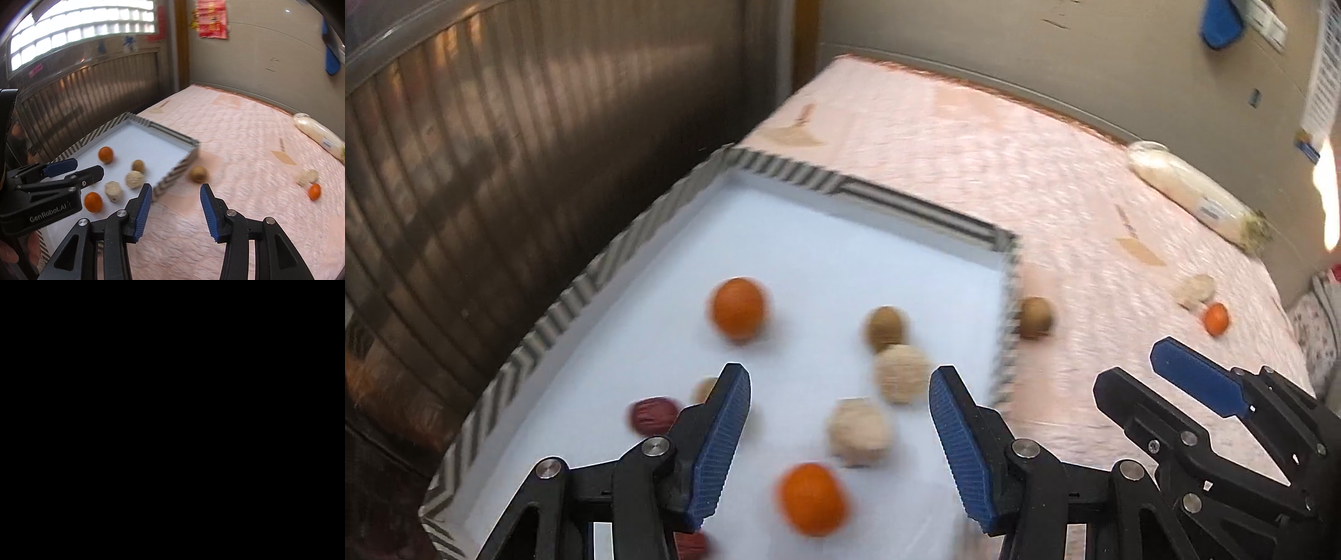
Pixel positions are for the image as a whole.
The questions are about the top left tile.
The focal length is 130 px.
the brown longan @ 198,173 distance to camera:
194 millimeters
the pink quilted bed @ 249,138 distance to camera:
289 millimeters
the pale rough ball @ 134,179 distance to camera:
191 millimeters
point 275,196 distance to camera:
165 millimeters
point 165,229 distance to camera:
147 millimeters
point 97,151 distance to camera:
275 millimeters
